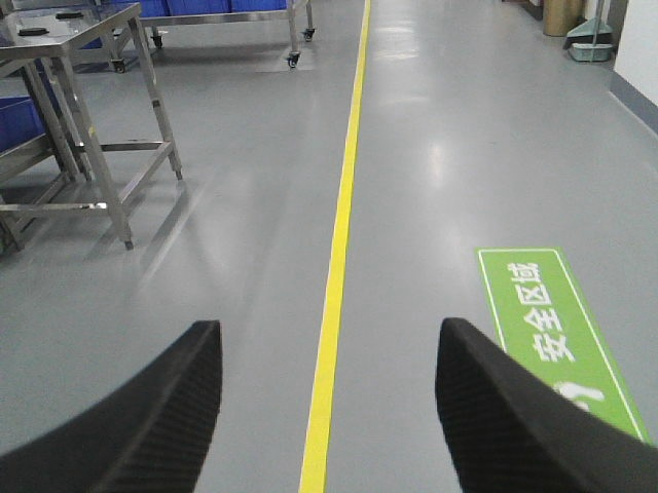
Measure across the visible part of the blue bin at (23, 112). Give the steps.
Actual span ≈ 21.5 cm
Opposite edges: (23, 96), (23, 143)
Apparent span = 143 - 96 = 47 px
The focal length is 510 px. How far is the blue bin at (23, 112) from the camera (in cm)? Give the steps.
Depth = focal length * actual span / apparent span = 510 * 21.5 / 47 = 233.3 cm
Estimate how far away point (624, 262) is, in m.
1.718
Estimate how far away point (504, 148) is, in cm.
248.5
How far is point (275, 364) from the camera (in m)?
1.460
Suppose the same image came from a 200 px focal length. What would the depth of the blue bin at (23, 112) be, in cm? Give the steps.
Depth = focal length * actual span / apparent span = 200 * 21.5 / 47 = 91.5 cm
